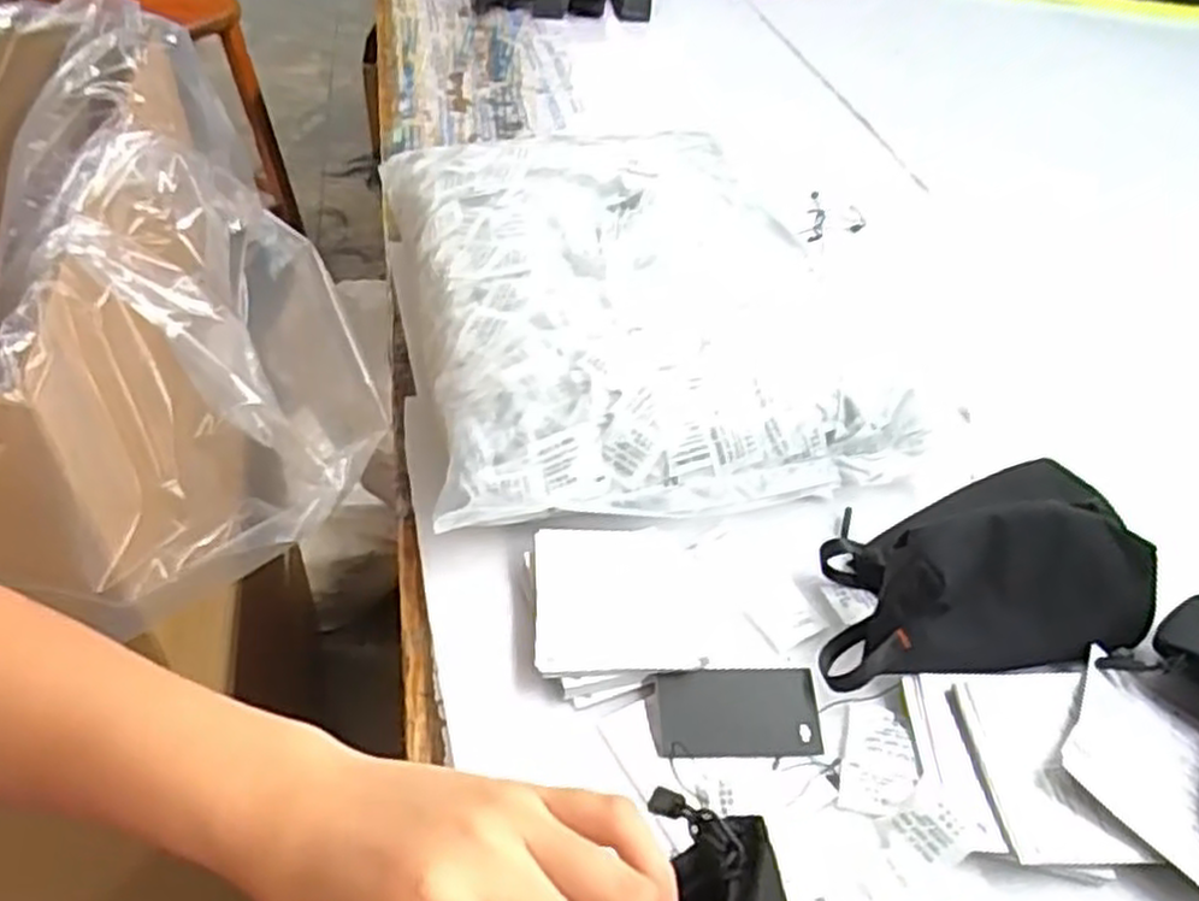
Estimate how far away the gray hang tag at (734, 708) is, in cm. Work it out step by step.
Edge pixels: (646, 711), (817, 711)
Physical size ≈ 9.7 cm
Size in the image = 817 - 646 = 171 px
Focal length ≈ 890 px
Distance from the camera = focal length * physical size / size in the image = 890 * 9.7 / 171 = 50.5 cm
